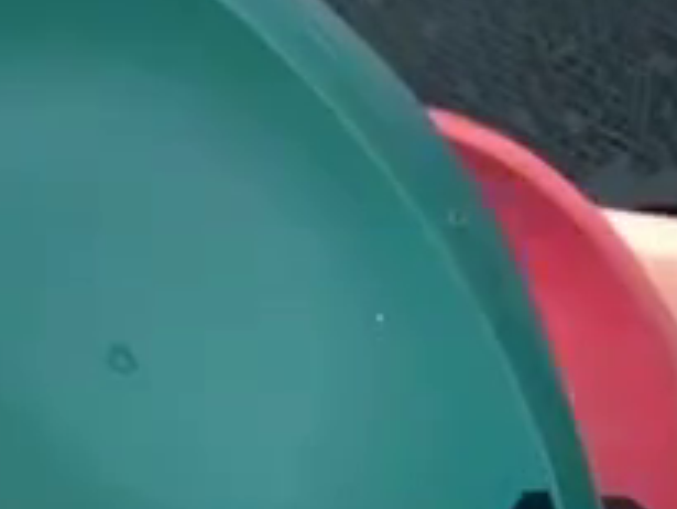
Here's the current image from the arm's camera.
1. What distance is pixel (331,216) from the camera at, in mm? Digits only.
117
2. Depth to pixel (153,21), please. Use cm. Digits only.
11
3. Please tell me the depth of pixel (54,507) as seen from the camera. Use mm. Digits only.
152
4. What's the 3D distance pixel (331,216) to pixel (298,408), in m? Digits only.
0.03
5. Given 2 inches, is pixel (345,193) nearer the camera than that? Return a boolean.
False
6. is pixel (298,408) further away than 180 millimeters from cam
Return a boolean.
False
